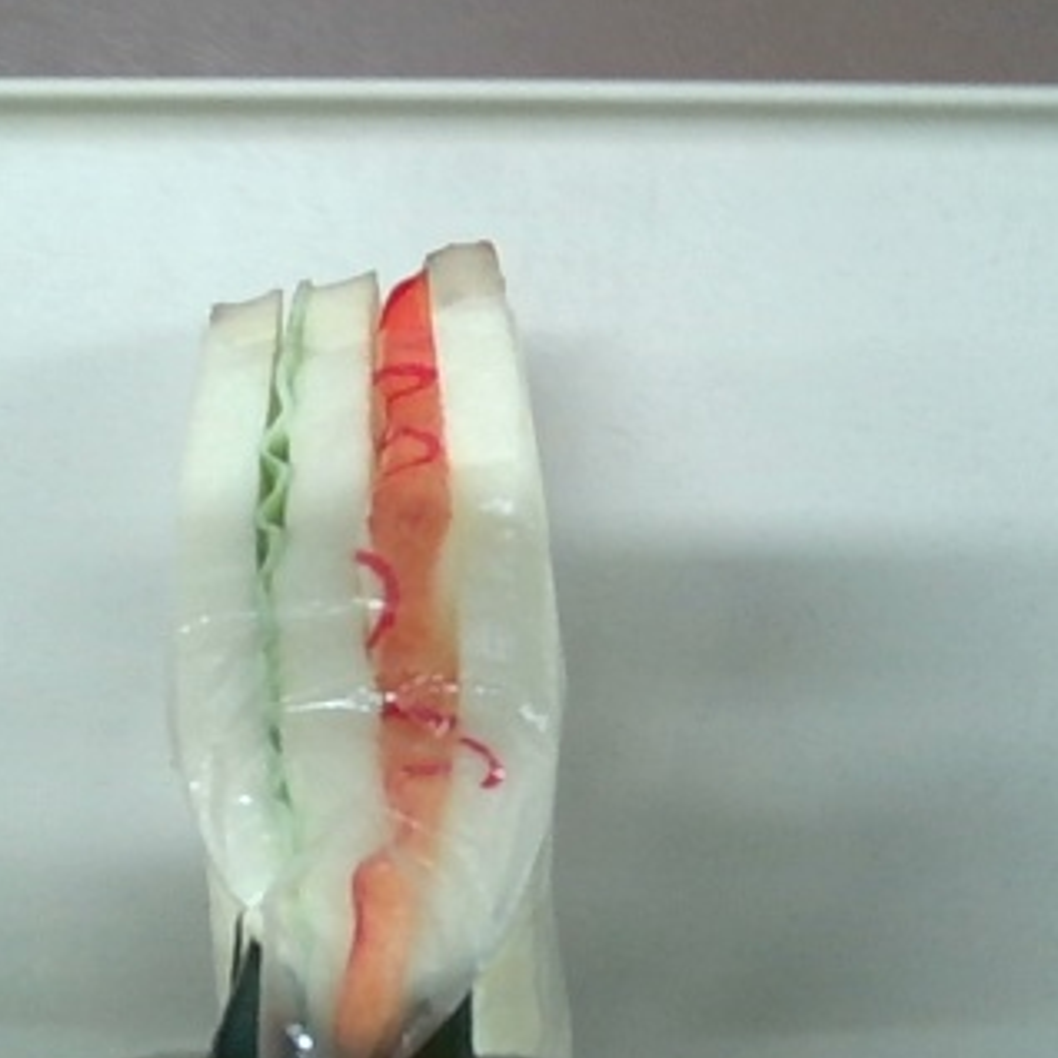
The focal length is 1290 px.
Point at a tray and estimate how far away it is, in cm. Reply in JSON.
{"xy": [953, 400], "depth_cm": 27.0}
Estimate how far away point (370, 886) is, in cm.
13.4
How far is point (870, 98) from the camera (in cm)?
25.4
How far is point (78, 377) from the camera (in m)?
0.264
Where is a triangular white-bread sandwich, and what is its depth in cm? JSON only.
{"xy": [367, 653], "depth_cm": 14.8}
